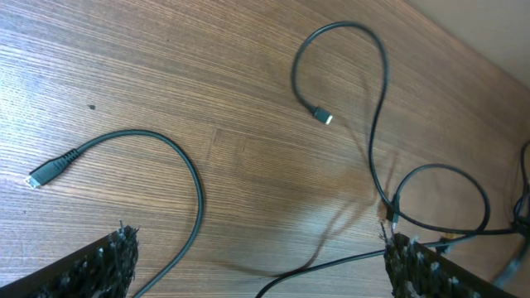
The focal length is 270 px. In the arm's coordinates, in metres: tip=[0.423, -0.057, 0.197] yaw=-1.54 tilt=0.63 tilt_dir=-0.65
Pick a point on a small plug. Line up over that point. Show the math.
Small plug: pixel (54, 166)
Spot straight below the gripper: (183, 184)
Offset right in the picture ≈ -0.112 m
Offset up in the picture ≈ 0.019 m
Picture right, in the arm's axes = (cos(yaw), sin(yaw)) = (cos(-1.54), sin(-1.54)) = (0.031, -1.000)
Picture up, in the arm's axes = (-sin(yaw), cos(yaw)) = (1.000, 0.031)
Move = offset right * picture right + offset up * picture up = -0.112 * (0.031, -1.000) + 0.019 * (1.000, 0.031) = (0.016, 0.113) m
New position = tip + move = (0.423, -0.057) + (0.016, 0.113) = (0.439, 0.056) m
Distance to move = sqrt(0.016^2 + 0.113^2) = 0.114 m
Lined up before moving (within 0.02 m)? 0.114 >= 0.02, so no
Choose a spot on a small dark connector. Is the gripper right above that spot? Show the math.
Small dark connector: pixel (323, 115)
Spot straight below the gripper: (183, 184)
Offset right in the picture ≈ 0.181 m
Offset up in the picture ≈ 0.085 m
Picture right, in the arm's axes = (cos(yaw), sin(yaw)) = (cos(-1.54), sin(-1.54)) = (0.031, -1.000)
Picture up, in the arm's axes = (-sin(yaw), cos(yaw)) = (1.000, 0.031)
Move = offset right * picture right + offset up * picture up = 0.181 * (0.031, -1.000) + 0.085 * (1.000, 0.031) = (0.091, -0.178) m
New position = tip + move = (0.423, -0.057) + (0.091, -0.178) = (0.514, -0.235) m
Distance to move = sqrt(0.091^2 + (-0.178)^2) = 0.200 m
Lined up (within 0.02 m)? 0.200 >= 0.02, so no
